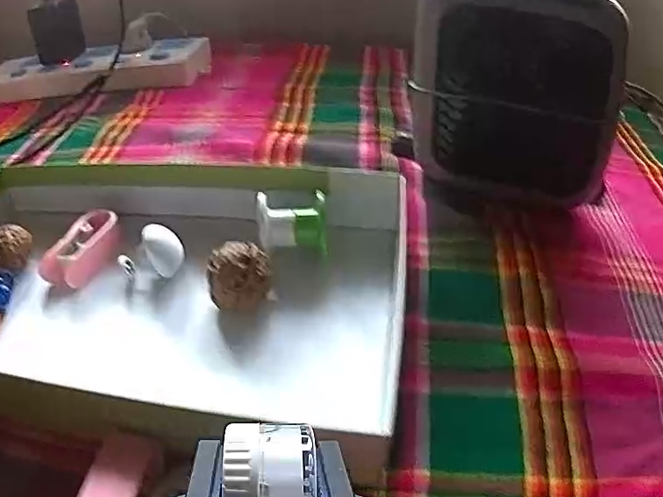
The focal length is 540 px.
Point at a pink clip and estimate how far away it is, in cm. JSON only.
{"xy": [88, 246], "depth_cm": 25.8}
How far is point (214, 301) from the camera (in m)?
0.233
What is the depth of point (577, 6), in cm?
19.7
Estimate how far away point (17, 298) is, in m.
0.261
